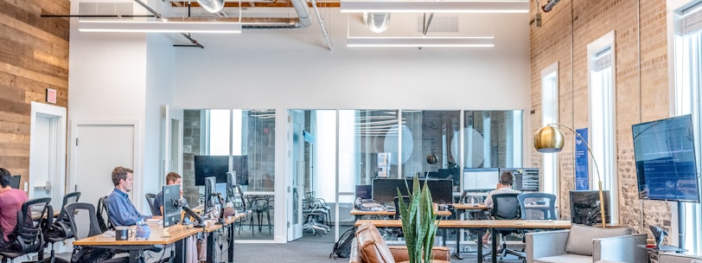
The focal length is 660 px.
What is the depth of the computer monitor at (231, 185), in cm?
788.7
